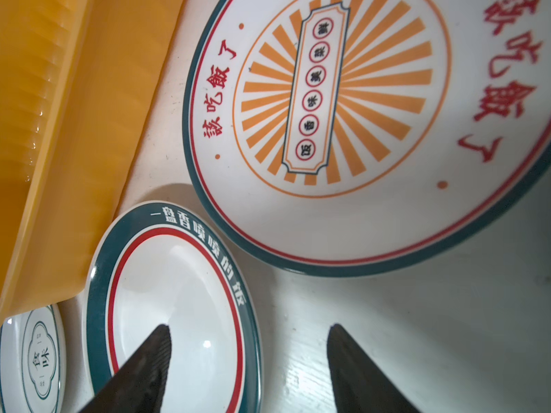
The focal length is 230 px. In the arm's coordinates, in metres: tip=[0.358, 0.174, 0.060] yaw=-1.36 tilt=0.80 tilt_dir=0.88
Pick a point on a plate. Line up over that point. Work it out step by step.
Plate: pixel (377, 121)
Where the gripper would land: (290, 306)
Error right in the image ≈ 0.051 m
Error up in the image ≈ 0.089 m
Image right, in the arm's axes = (cos(yaw), sin(yaw)) = (cos(-1.36), sin(-1.36)) = (0.209, -0.978)
Image up, in the arm's axes = (-sin(yaw), cos(yaw)) = (0.978, 0.209)
Move = error right × image right + error up × image up = 0.051 × (0.209, -0.978) + 0.089 × (0.978, 0.209) = (0.098, -0.031) m
New position = tip + move = (0.358, 0.174) + (0.098, -0.031) = (0.456, 0.143) m
Length of the move = √(0.098² + (-0.031)²) = 0.103 m
Already lined up (within 0.02 m)? 0.103 ≥ 0.02, so no
